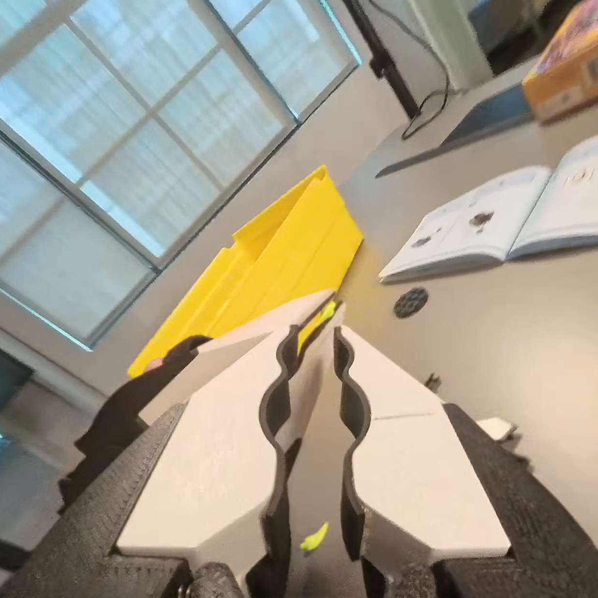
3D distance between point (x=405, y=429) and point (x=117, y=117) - 314.2 cm.
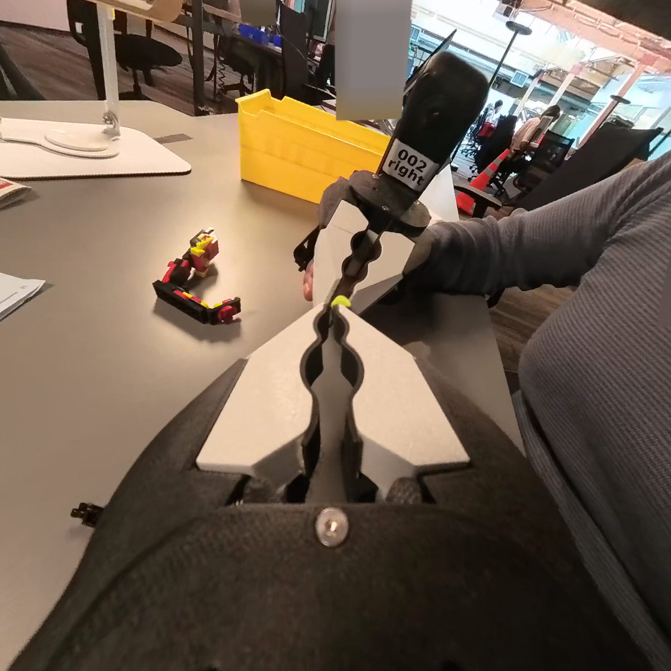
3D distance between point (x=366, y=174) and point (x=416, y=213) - 5.3 cm.
